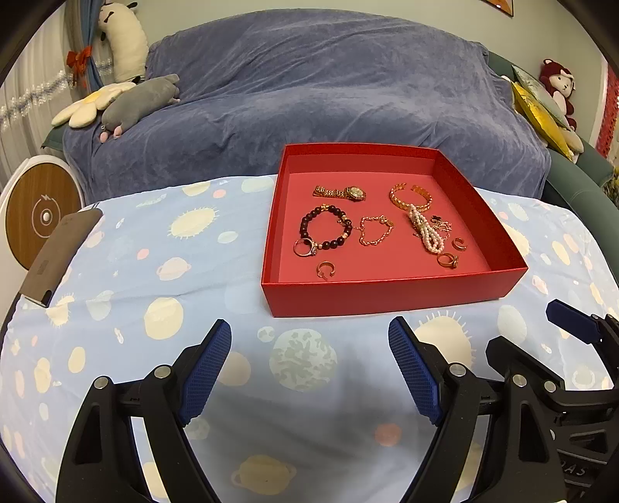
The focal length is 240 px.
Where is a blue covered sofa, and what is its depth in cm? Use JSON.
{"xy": [310, 97], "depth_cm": 68.3}
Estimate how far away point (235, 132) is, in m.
0.656
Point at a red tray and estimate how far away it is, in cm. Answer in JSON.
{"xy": [387, 298], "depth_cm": 17.6}
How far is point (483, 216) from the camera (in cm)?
22.5
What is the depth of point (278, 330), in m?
0.189
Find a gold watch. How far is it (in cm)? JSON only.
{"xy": [341, 192], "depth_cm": 30.5}
